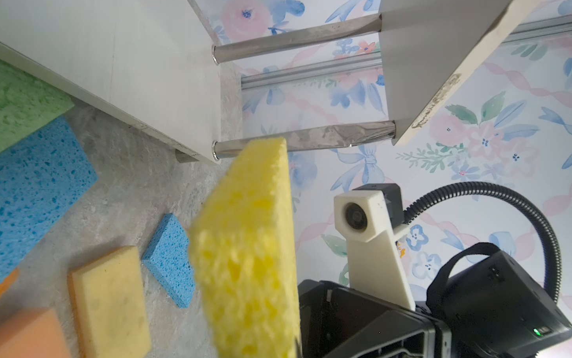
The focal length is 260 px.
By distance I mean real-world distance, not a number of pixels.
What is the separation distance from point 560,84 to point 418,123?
0.735 m

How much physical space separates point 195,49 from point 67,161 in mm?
234

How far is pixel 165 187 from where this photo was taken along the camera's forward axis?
38.1 centimetres

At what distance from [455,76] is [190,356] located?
0.484 metres

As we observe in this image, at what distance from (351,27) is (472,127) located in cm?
54.6

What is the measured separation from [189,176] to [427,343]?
15.53 inches

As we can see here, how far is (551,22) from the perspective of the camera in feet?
2.445

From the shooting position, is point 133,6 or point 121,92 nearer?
point 121,92

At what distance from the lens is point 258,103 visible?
2.901 feet

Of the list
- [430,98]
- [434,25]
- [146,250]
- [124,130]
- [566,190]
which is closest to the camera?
[434,25]

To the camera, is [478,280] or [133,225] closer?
[478,280]

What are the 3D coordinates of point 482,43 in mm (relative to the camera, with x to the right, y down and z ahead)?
(121, -79, 172)

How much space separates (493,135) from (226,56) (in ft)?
2.386

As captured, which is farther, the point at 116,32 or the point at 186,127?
the point at 186,127

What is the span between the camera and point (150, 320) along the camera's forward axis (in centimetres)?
33.0

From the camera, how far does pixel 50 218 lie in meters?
0.185

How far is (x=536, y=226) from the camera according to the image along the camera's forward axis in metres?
0.195

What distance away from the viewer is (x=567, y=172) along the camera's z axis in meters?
0.706

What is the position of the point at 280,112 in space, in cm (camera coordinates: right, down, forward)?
(-2.4, -20.6, 86.7)

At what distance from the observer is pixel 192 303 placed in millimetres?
432

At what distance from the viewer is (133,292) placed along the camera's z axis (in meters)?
0.278

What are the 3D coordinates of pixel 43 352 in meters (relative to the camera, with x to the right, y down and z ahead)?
(-0.173, 0.114, 0.176)

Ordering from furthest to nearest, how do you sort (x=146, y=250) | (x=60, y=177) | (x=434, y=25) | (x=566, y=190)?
1. (x=566, y=190)
2. (x=146, y=250)
3. (x=434, y=25)
4. (x=60, y=177)
